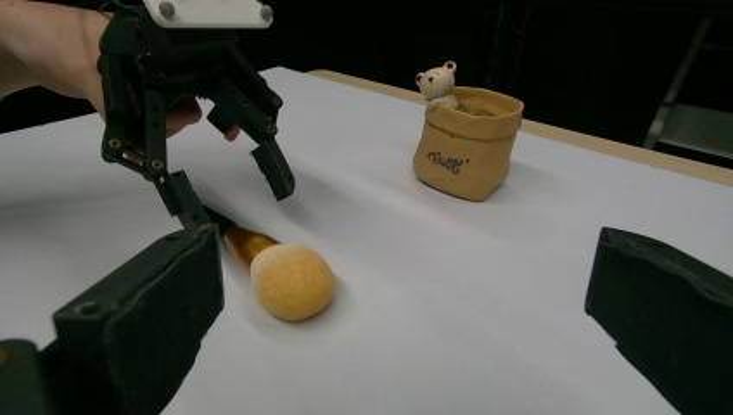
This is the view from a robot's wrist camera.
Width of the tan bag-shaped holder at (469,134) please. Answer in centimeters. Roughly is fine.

Probably around 7 cm.

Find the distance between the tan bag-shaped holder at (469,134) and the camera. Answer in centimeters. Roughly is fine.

29 cm or so.

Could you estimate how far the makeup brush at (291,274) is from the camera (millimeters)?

It's roughly 211 mm from the lens.

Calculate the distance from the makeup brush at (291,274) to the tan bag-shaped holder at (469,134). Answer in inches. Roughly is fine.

approx 7 in

